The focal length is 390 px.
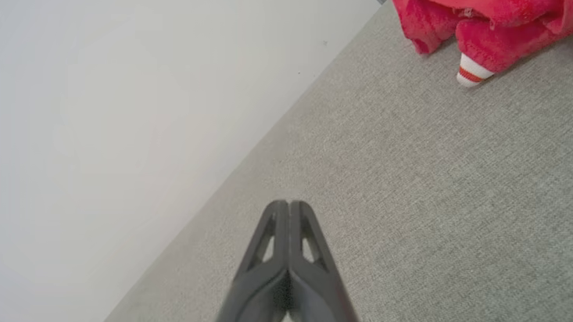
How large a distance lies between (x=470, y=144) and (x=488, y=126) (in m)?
0.013

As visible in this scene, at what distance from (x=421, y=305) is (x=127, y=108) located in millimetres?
499

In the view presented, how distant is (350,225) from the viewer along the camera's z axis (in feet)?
0.798

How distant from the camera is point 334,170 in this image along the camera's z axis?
28.6 centimetres

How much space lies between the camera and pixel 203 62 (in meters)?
0.558

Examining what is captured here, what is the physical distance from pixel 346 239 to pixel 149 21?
43.6 centimetres

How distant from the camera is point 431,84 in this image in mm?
251

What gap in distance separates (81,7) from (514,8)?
20.17 inches

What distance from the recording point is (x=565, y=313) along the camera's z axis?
141 millimetres

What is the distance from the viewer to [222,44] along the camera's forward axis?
1.818 feet

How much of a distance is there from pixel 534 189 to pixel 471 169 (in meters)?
0.032

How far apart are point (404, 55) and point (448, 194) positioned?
13.4 cm

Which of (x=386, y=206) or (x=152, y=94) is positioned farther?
(x=152, y=94)

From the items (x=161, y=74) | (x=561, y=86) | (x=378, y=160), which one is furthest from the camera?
(x=161, y=74)

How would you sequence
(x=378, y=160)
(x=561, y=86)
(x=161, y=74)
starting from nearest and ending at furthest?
(x=561, y=86) < (x=378, y=160) < (x=161, y=74)

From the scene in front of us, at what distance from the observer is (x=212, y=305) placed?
33.0 cm

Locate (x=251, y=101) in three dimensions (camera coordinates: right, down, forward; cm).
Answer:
(-5.4, -9.2, 59.5)

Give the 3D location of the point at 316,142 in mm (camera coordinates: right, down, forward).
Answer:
(26, -16, 329)

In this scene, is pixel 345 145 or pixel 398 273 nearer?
pixel 398 273

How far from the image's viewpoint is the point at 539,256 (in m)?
0.155

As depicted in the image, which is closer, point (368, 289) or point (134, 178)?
point (368, 289)

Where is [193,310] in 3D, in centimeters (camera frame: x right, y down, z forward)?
(-8.4, 13.6, 35.6)

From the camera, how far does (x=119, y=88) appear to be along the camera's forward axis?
54.6 cm
